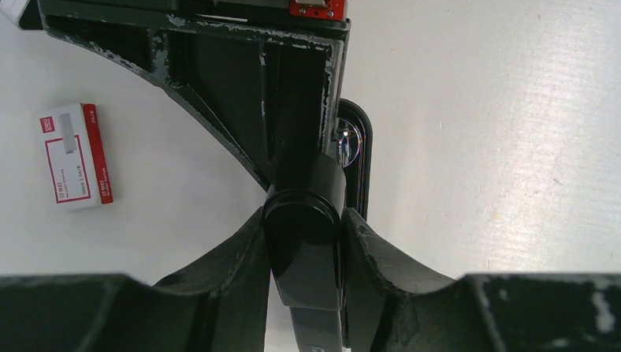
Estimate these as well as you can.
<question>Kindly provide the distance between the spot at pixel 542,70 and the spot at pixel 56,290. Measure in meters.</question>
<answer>0.242</answer>
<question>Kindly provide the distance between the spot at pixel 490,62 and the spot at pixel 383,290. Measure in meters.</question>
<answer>0.187</answer>
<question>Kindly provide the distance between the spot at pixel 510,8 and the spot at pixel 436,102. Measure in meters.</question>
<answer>0.068</answer>
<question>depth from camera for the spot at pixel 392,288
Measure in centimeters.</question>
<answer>6.3</answer>
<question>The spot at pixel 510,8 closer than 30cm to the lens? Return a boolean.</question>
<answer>True</answer>
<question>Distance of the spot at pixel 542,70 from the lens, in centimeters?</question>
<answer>19.8</answer>
